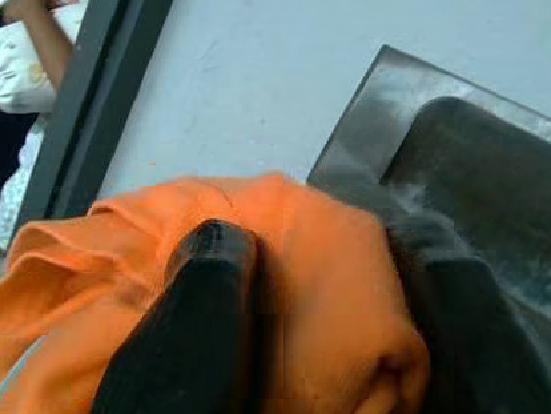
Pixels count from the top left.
Is pixel x=265, y=19 less than 0.4 m out from the lens? (yes/no) No.
Is the orange garment at pixel x=312, y=328 less than 0.03 m out from the lens? (yes/no) No.
Is pixel x=350, y=289 less than 0.1 m out from the lens? (yes/no) Yes.
